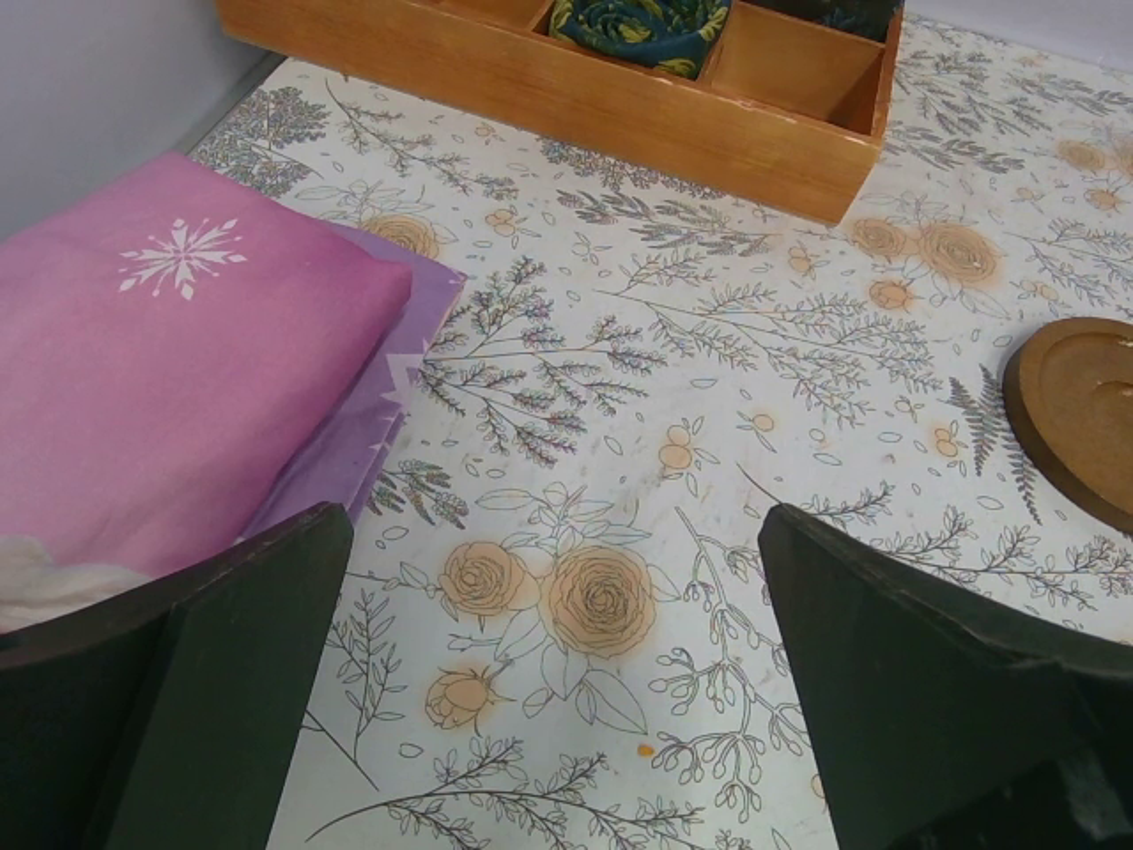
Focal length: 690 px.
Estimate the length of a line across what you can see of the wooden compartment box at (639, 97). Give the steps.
Actual span ≈ 28.1 cm
Opposite edges: (336, 70), (886, 120)
Span in pixels = √((886 - 336)² + (120 - 70)²) = 552 px
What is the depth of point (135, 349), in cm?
21.1
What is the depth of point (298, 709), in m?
0.12
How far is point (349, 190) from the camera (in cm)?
32.4
